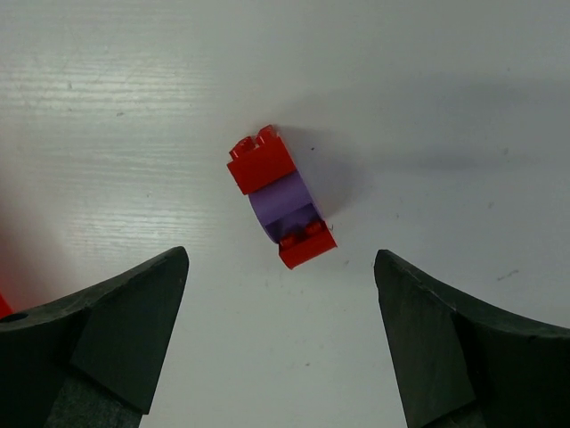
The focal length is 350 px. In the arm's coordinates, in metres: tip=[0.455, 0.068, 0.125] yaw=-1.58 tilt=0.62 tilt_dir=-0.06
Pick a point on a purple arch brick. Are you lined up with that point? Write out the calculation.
Purple arch brick: pixel (283, 207)
Where the gripper would land if lowered straight down: (280, 225)
Error right in the picture ≈ 0.002 m
Error up in the picture ≈ 0.011 m
Picture right, in the arm's axes = (cos(yaw), sin(yaw)) = (cos(-1.58), sin(-1.58)) = (-0.009, -1.000)
Picture up, in the arm's axes = (-sin(yaw), cos(yaw)) = (1.000, -0.009)
Move = error right × picture right + error up × picture up = 0.002 × (-0.009, -1.000) + 0.011 × (1.000, -0.009) = (0.011, -0.002) m
New position = tip + move = (0.455, 0.068) + (0.011, -0.002) = (0.466, 0.066) m
Length of the move = √(0.011² + (-0.002)²) = 0.011 m
Lined up (within 0.02 m)? 0.011 < 0.02, so yes
